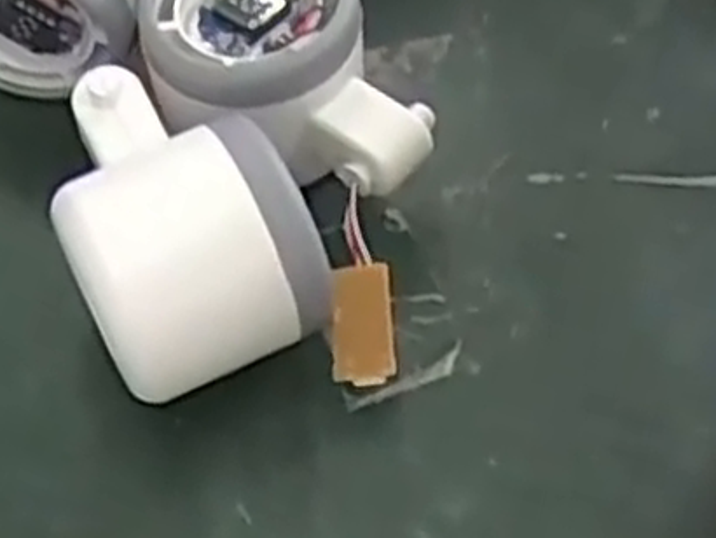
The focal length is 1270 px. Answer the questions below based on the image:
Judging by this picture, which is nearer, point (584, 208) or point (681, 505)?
point (681, 505)

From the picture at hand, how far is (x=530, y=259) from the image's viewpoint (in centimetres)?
34.9

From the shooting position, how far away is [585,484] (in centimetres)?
31.3

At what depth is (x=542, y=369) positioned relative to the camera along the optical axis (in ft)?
1.085

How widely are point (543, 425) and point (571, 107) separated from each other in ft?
0.337

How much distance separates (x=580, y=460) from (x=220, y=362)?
3.64 inches

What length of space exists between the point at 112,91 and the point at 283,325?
0.076 metres

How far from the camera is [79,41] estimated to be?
369 millimetres

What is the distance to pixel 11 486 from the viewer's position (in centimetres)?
31.6

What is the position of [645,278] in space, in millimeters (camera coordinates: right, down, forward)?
(77, 3, 345)

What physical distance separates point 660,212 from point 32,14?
186mm

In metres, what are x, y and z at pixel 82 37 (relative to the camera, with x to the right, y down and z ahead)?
(-0.080, -0.067, 0.367)

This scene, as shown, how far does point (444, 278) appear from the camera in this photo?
348 mm

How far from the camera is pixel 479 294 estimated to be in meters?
0.344

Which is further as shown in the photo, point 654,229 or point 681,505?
point 654,229

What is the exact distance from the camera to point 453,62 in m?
0.388

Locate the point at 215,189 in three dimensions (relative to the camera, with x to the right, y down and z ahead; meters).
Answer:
(-0.033, -0.019, 0.295)

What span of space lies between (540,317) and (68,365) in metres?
0.126

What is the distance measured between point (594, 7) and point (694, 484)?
0.160 meters

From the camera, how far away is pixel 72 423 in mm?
324

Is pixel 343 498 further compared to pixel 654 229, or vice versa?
pixel 654 229
